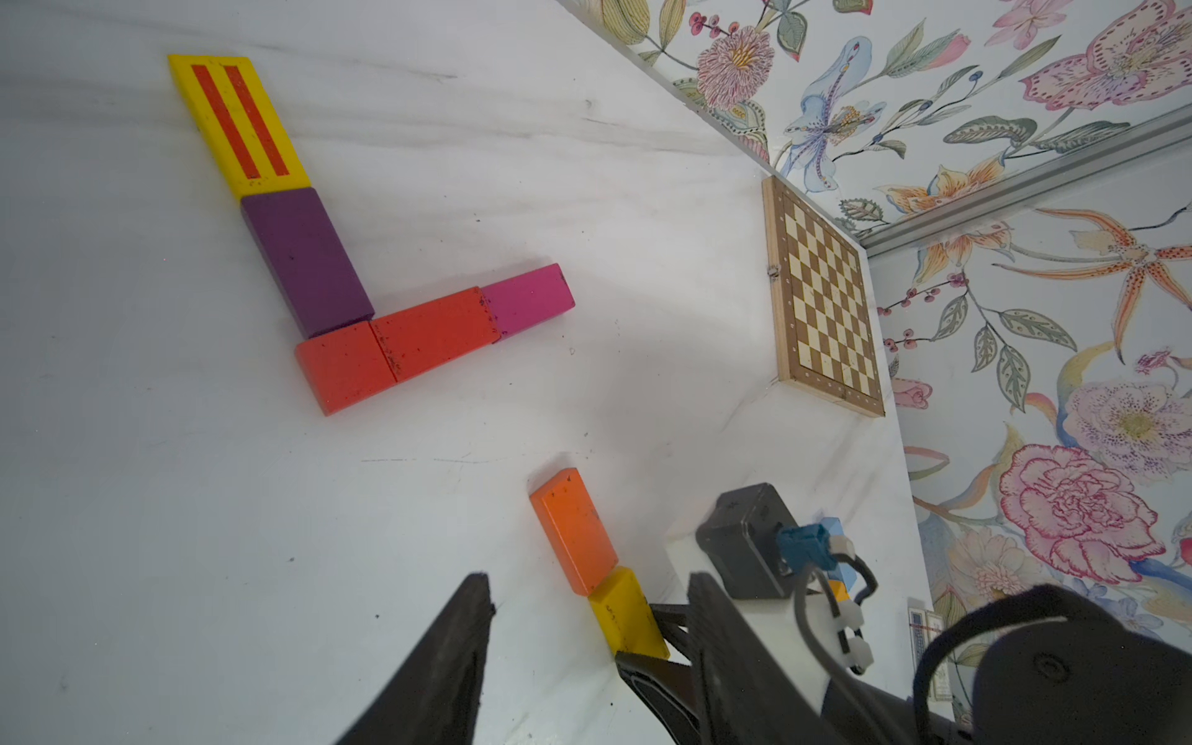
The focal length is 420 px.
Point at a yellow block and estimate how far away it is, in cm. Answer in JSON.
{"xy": [221, 89], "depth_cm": 17.5}
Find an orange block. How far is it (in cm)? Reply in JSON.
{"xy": [565, 508], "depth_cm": 23.1}
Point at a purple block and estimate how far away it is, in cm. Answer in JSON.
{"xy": [287, 218], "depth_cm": 18.0}
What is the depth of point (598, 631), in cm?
24.7
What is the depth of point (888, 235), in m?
0.741
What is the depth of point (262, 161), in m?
0.179
